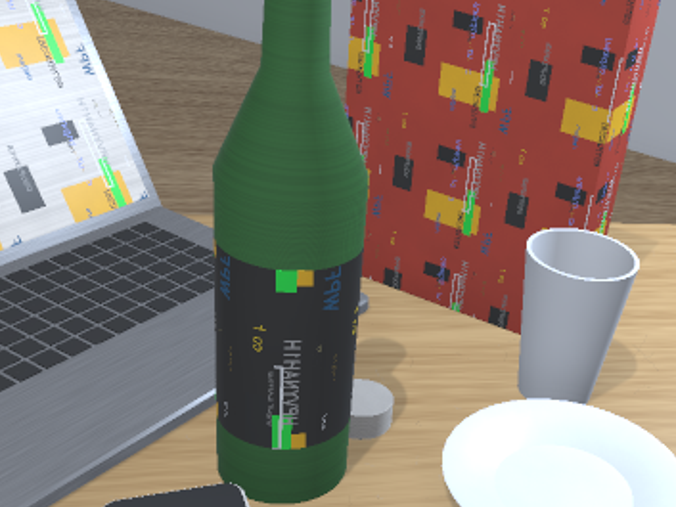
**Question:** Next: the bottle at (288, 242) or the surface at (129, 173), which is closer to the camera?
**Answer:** The bottle at (288, 242)

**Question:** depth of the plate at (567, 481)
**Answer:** About 58.1 cm

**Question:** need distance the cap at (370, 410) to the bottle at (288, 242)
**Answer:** About 17.1 cm

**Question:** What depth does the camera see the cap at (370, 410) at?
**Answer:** About 61.3 cm

